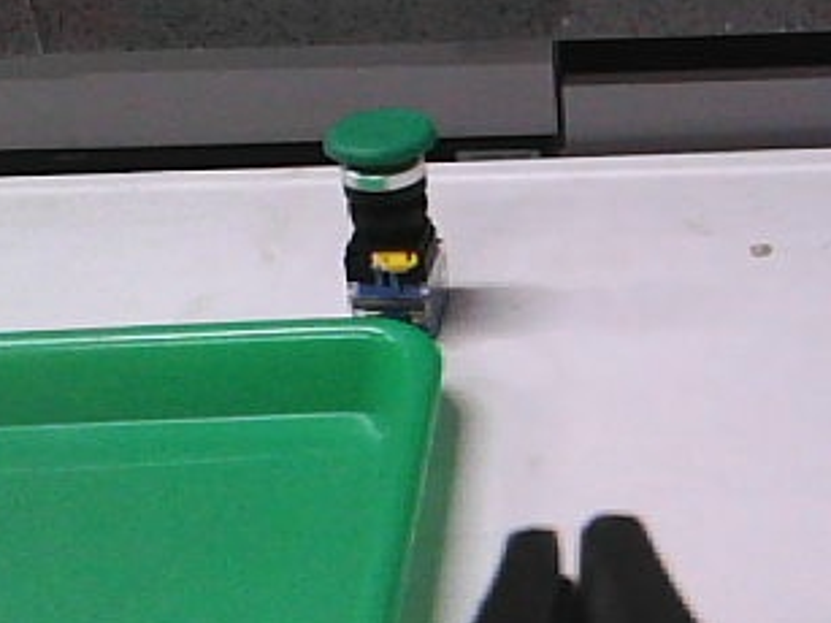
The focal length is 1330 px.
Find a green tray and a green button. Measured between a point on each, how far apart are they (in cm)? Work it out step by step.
Green tray: pixel (52, 591), depth ≈ 37.3 cm
Green button: pixel (391, 136), depth ≈ 45.1 cm
Gap in the image plane ≈ 15.8 cm
Depth gap = 45.1 − 37.3 = 7.8 cm
Distance = √(gap in the image plane² + depth gap²) = √(15.8² + 7.8²) = 17.6 cm
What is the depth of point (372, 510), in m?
0.366
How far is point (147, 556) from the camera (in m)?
0.385
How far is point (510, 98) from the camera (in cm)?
60.8
